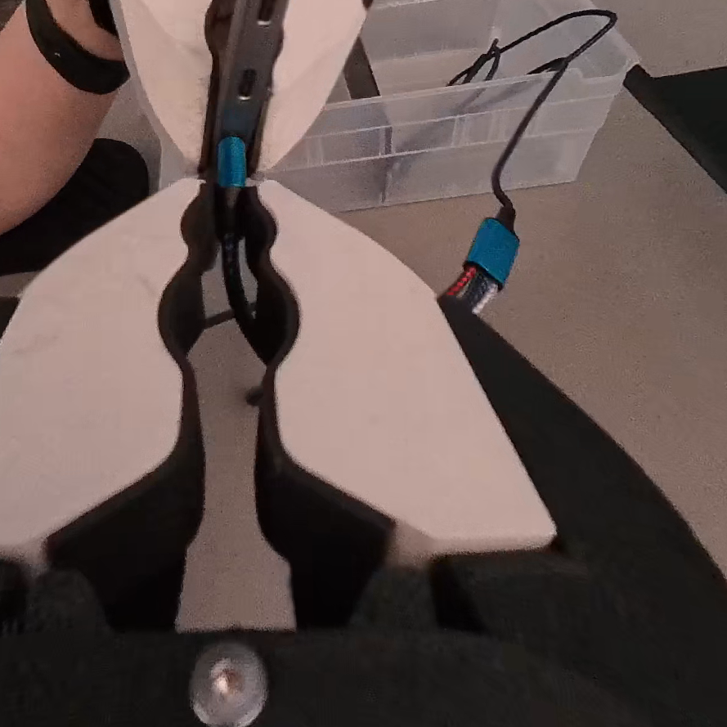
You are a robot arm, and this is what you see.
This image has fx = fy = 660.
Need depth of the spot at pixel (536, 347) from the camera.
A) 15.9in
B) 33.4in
A) 15.9in
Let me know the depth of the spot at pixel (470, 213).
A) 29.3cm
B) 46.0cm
B) 46.0cm
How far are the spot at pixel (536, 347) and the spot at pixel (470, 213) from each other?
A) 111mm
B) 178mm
A) 111mm
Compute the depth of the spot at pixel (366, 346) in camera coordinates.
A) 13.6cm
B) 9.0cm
B) 9.0cm
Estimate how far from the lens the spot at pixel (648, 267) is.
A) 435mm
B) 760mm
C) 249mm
A) 435mm
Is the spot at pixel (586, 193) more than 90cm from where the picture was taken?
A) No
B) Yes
A) No
